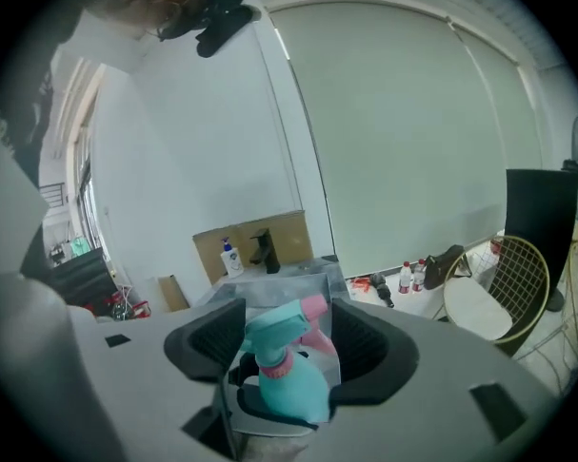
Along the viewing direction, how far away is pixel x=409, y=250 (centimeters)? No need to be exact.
75 centimeters.

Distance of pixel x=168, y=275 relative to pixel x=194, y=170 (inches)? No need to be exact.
Best guess: 31 inches.

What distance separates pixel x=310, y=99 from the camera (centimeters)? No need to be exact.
59 centimeters from the camera.

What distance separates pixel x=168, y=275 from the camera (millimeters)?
About 851 millimeters.

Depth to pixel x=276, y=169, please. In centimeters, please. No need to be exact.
57 centimeters or so.

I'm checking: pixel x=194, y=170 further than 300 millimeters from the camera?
yes

